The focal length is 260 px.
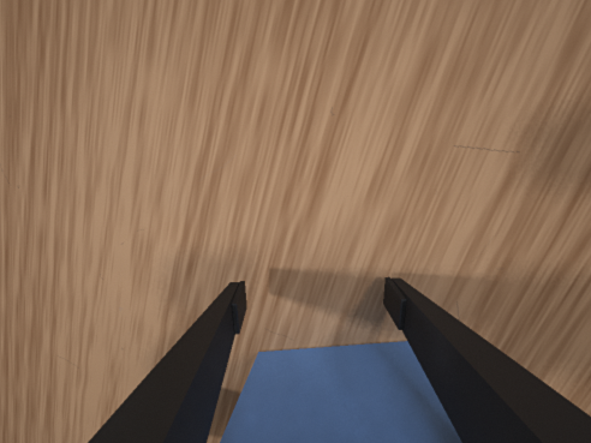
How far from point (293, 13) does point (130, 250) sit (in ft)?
0.517

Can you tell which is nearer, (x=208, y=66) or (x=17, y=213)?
(x=208, y=66)

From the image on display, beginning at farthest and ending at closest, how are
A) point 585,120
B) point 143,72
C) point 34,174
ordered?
point 34,174, point 143,72, point 585,120

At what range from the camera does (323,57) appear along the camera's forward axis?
0.396 ft

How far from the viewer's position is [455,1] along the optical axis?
0.356ft

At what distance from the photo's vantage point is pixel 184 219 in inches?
5.87

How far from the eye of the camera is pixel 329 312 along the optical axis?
147mm

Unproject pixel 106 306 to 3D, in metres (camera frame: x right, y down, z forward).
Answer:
(-0.126, 0.057, 0.172)

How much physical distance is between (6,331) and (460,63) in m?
0.334

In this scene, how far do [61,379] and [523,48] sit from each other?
34.1cm

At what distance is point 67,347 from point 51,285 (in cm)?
4.8

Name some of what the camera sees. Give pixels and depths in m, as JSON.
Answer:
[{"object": "block", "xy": [339, 402], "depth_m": 0.113}]

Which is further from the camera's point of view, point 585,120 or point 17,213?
point 17,213

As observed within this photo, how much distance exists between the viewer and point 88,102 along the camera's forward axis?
144 mm

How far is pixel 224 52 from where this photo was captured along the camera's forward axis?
0.127m

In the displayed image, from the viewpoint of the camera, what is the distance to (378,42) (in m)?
0.116

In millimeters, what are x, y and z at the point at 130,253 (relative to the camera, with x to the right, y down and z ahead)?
(-102, 20, 160)

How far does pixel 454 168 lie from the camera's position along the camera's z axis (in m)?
0.122
